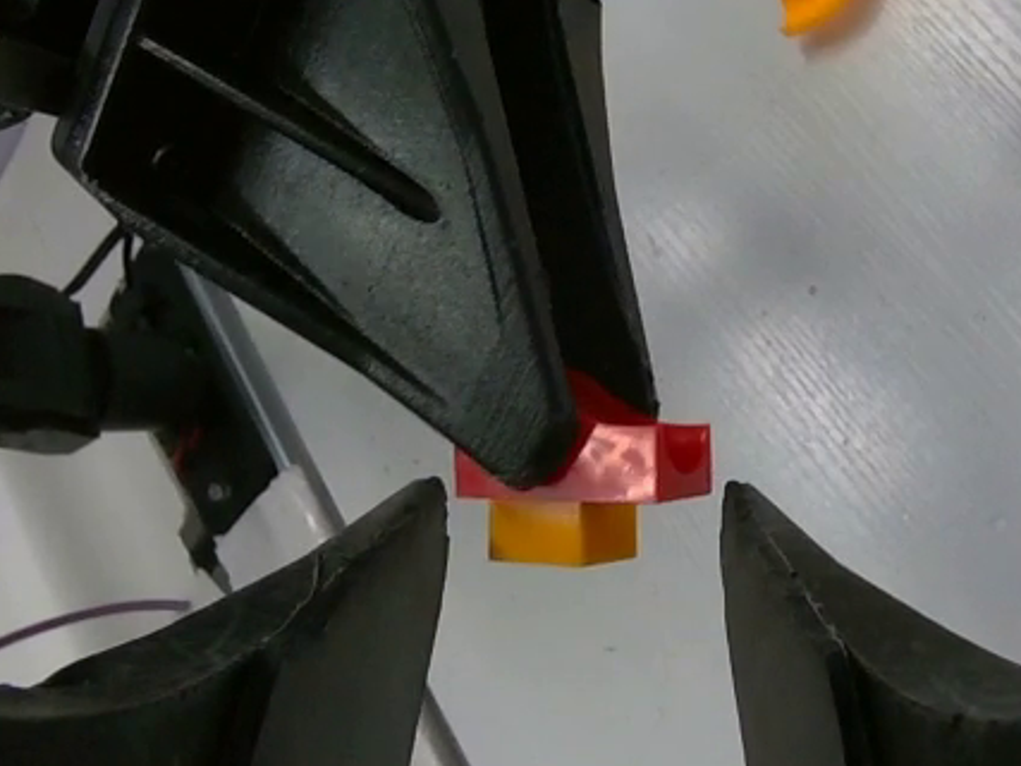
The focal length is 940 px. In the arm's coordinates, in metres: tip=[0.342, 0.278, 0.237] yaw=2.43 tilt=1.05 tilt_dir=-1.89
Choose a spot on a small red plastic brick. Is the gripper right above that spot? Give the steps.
Small red plastic brick: pixel (630, 456)
Going straight down, the gripper lands at: (580, 502)
Error right in the image ≈ 0.024 m
Error up in the image ≈ 0.007 m
Image right, in the arm's axes = (cos(yaw), sin(yaw)) = (cos(2.43), sin(2.43)) = (-0.757, 0.653)
Image up, in the arm's axes = (-sin(yaw), cos(yaw)) = (-0.653, -0.757)
Move = error right × image right + error up × image up = 0.024 × (-0.757, 0.653) + 0.007 × (-0.653, -0.757) = (-0.023, 0.010) m
Goal = tip + move = (0.342, 0.278) + (-0.023, 0.010) = (0.319, 0.288) m
Length of the move = √((-0.023)² + 0.010²) = 0.025 m
Lined up (within 0.02 m)? 0.025 ≥ 0.02, so no
